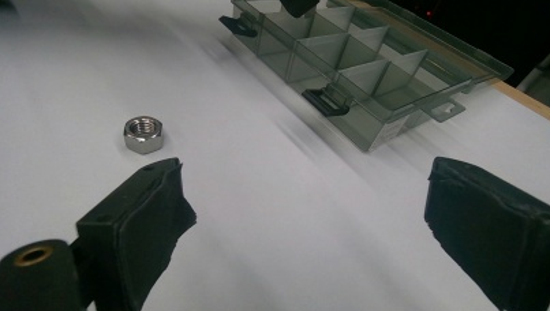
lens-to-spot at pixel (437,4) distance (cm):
168
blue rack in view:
no
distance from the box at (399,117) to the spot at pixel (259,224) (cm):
12
